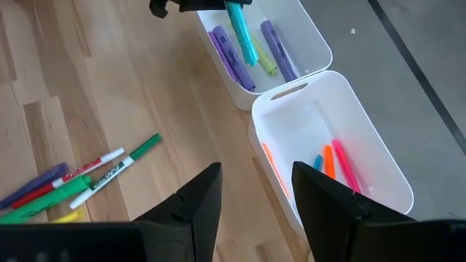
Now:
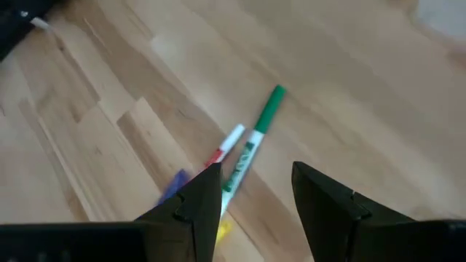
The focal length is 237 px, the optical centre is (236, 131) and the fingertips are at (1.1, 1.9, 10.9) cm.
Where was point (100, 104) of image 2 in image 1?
[14, 84]
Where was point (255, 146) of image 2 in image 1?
[124, 166]
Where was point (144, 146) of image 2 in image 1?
[41, 133]
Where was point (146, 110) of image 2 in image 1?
[56, 107]
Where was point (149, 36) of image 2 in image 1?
[86, 55]
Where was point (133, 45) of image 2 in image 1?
[70, 54]
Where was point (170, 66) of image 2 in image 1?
[92, 85]
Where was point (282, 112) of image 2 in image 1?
[153, 151]
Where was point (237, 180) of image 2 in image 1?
[102, 183]
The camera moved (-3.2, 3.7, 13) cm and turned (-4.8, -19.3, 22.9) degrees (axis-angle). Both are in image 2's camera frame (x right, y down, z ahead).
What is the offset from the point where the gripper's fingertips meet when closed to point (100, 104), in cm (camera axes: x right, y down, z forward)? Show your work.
In image 1: (14, 84)
Lens distortion: small
Corrected for the turn = (14, 84) rotated by (4.8, 19.3, -22.9) degrees = (125, 134)
Shift in y = 134 − 104 = 30 px
Pixels from centre = 134 − 131 = 3 px
Depth = (focal length × move down − pixels from centre × move ahead) / shift = (237 × 3.7 − 3 × 13) / 30 = (876.9 − 39) / 30 = 837.9 / 30 = 27.9 cm
Right of the camera ≈ -16.1 cm
Down from the camera ≈ -3.3 cm
From the fingertips = (right, down, depth) − fingertips = (-16.1, -3.3, 27.9) − (1.1, 1.9, 10.9) = (-17.2, -5.2, 17.0) cm
Between the fingers? no
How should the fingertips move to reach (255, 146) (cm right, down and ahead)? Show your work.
In image 1: (124, 166)
Lens distortion: small
Corrected for the turn = (124, 166) rotated by (4.8, 19.3, -22.9) degrees = (226, 166)
Shift in x = 226 − 255 = -29 px
Pixels from centre = 226 − 236 = -10 px
Depth = (focal length × move right − pixels from centre × move ahead) / shift = (237 × (-3.2) − (-10) × 13) / (-29) = (-758.4 − (-130)) / (-29) = -628.4 / (-29) = 21.7 cm
Right of the camera = (x − centre x) × depth / focal length = (255 − 236) × 21.7 / 237 = 1.7 cm
Down from the camera = (y − centre y) × depth / focal length = (146 − 131) × 21.7 / 237 = 1.4 cm
From the fingertips = (right, down, depth) − fingertips = (1.7, 1.4, 21.7) − (1.1, 1.9, 10.9) = (0.6, -0.5, 10.8) cm
Between the fingers? no
